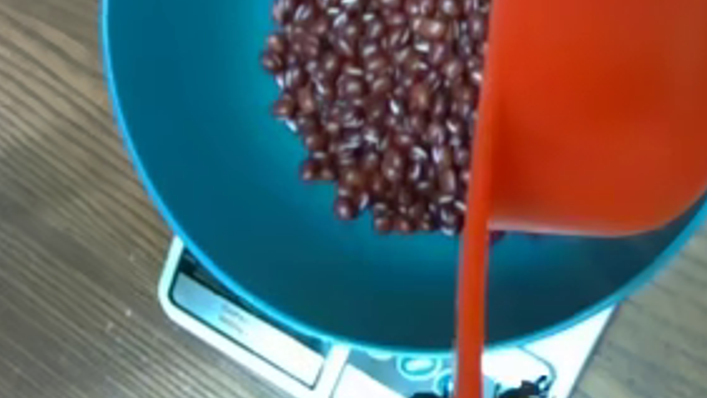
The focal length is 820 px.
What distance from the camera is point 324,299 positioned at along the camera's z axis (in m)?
0.214

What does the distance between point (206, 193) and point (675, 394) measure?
0.166 metres

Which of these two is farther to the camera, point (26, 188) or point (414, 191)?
point (26, 188)

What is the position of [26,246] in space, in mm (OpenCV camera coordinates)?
(-133, 19, 365)

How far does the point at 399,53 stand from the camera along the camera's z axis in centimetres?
22.9

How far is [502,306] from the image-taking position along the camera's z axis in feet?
0.653

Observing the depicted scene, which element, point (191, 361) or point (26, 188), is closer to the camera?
point (191, 361)

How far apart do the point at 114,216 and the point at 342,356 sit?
116 mm

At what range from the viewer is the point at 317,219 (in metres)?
0.244

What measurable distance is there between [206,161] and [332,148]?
3.8 centimetres

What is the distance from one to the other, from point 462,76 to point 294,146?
6.0 centimetres

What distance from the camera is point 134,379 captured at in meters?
0.349

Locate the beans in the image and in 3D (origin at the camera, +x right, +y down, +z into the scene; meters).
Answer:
(382, 23), at (0.009, -0.050, 0.232)

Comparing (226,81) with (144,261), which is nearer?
(226,81)

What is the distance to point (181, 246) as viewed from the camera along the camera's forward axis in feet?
1.029

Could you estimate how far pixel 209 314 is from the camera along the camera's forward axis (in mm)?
314

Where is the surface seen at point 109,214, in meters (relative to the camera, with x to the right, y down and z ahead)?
(-0.096, 0.005, 0.347)

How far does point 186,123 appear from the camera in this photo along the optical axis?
23.1 cm
